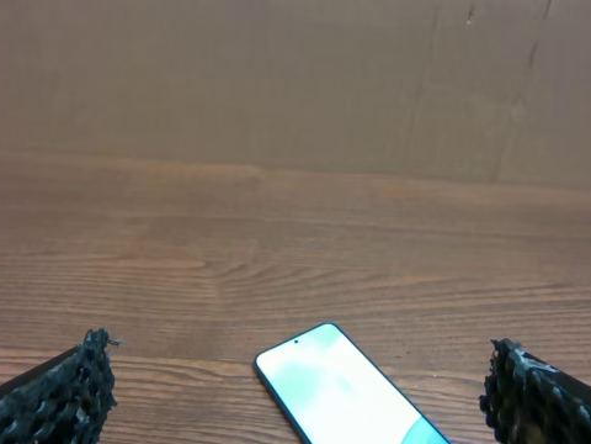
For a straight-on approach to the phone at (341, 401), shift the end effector 2.5 cm to the right and 15.3 cm down.
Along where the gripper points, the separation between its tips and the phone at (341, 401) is 11.7 cm.
